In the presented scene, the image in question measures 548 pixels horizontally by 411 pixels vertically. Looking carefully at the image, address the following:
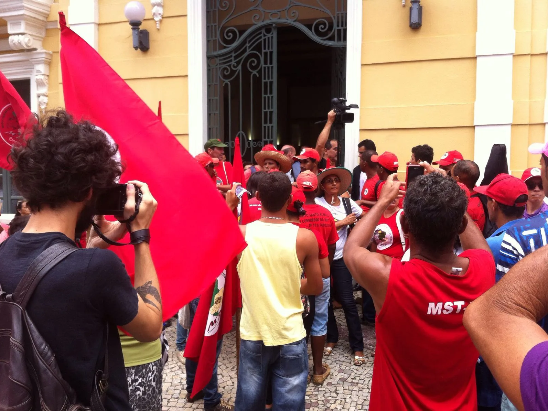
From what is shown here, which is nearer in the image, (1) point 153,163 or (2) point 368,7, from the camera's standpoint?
(1) point 153,163

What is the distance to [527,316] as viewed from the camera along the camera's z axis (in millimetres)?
1024

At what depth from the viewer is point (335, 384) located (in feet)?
14.0

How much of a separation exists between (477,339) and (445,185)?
985mm

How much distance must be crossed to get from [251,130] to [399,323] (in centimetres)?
674

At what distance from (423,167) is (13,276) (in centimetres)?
191

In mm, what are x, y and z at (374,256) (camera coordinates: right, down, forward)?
(423, 217, 1988)

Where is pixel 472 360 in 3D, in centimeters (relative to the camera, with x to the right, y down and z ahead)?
(83, 65, 197)

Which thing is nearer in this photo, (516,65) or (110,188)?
(110,188)

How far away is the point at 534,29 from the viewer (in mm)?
6251

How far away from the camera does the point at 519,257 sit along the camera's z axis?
229cm

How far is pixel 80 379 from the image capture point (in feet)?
4.75

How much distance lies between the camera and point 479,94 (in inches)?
251

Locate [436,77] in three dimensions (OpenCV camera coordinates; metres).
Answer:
(2.29, -1.80, 6.61)

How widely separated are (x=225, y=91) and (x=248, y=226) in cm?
850

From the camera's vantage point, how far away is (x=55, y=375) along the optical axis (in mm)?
1386

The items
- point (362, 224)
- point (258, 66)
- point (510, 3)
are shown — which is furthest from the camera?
point (258, 66)

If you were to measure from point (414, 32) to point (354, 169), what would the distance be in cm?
211

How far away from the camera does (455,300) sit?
1.90m

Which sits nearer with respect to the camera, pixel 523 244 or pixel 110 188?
pixel 110 188

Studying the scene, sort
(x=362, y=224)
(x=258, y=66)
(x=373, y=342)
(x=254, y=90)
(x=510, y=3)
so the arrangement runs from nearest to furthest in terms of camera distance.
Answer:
(x=362, y=224) < (x=373, y=342) < (x=510, y=3) < (x=258, y=66) < (x=254, y=90)

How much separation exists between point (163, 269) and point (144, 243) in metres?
0.51

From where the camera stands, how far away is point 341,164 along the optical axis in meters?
7.25
